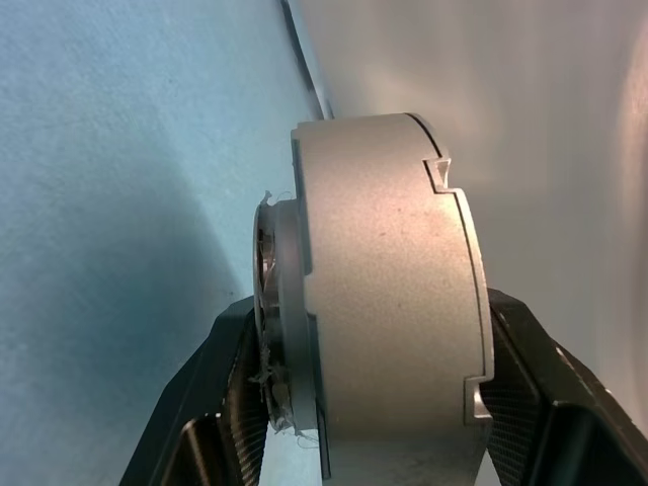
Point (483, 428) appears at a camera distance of 2.6in.
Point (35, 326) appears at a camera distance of 3.5in.
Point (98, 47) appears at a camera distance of 5.0in.
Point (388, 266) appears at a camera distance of 2.5in.
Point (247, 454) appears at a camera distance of 2.8in.
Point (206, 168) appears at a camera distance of 7.0in.
